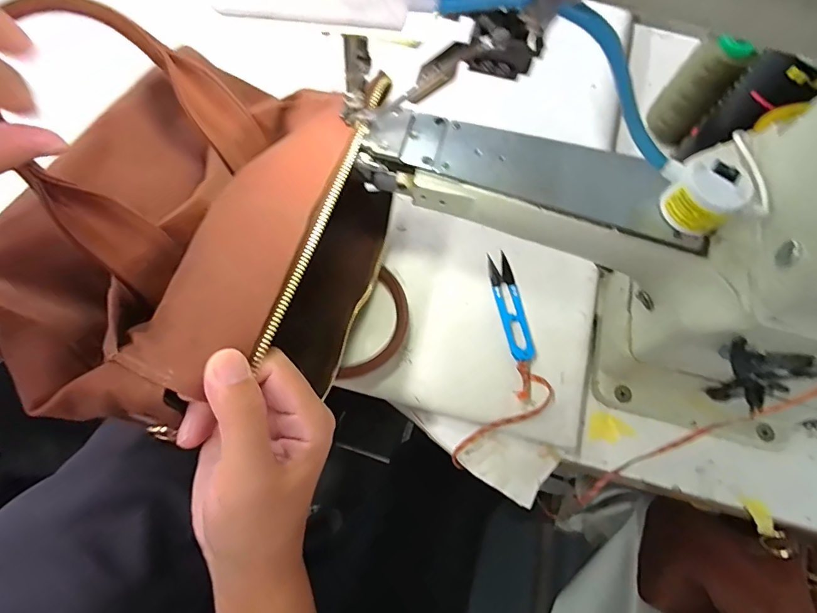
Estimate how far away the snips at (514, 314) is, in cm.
39.5
